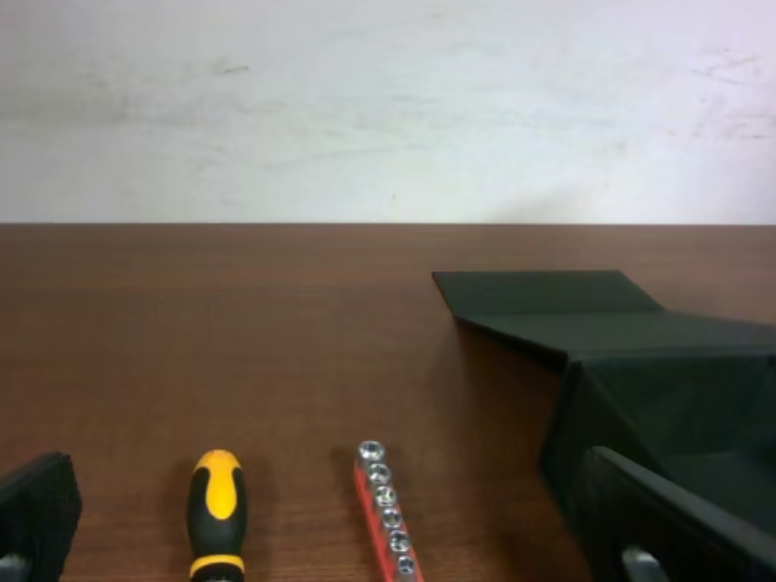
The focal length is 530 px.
**Question:** What left-right and up-down translation of the end effector aligns it with the screwdriver at (x=219, y=511), leaving depth alone?
(a) left: 5.2 cm and up: 13.0 cm
(b) right: 5.2 cm and up: 13.0 cm
(c) right: 5.2 cm and down: 13.0 cm
(d) left: 5.2 cm and down: 13.0 cm
**Answer:** (d)

**Question:** remaining fingertip advance to the screwdriver at (x=219, y=511)?
(a) 5.1 cm
(b) 10.6 cm
(c) 22.2 cm
(d) 2.4 cm
**Answer:** (b)

